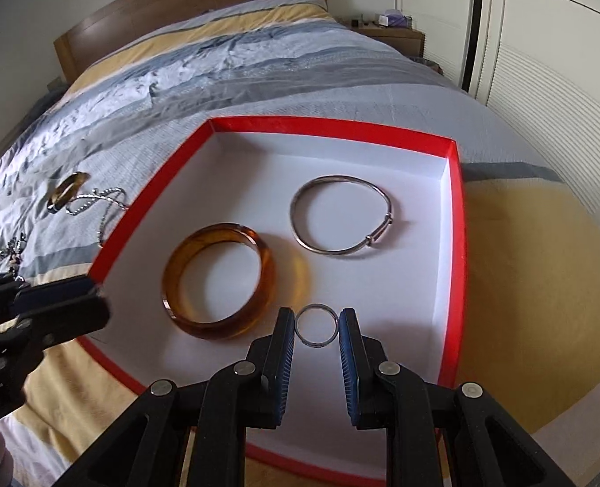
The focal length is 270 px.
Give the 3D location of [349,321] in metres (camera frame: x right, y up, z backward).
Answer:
(0.020, -0.032, -0.107)

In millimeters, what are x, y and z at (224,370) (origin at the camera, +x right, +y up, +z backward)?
(-24, -40, -76)

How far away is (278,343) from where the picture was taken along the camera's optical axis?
0.093 meters

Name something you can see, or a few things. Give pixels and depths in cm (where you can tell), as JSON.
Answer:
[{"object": "white floor", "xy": [408, 262], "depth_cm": 15.3}, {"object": "silver chain necklace", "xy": [106, 195]}, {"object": "amber bangle", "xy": [266, 264]}, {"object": "thin silver bangle", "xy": [342, 251]}, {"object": "silver ring", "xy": [306, 339]}, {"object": "brown bangle", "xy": [67, 191]}]

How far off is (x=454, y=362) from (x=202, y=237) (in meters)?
0.161

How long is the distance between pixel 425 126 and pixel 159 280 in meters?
0.273

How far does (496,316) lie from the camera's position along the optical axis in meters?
0.120

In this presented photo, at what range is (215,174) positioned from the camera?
0.718 ft

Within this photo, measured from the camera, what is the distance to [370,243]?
0.162 m

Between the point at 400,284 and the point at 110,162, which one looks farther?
the point at 110,162

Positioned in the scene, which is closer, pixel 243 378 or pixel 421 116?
pixel 243 378

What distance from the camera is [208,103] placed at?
1.059 feet

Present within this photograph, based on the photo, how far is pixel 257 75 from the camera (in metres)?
0.392

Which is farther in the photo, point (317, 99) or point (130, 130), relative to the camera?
point (130, 130)

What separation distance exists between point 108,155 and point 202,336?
31.5 cm

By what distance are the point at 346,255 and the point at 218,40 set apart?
3.528ft

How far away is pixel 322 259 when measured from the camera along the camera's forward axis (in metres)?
0.163

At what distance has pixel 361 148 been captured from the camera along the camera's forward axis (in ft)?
0.633
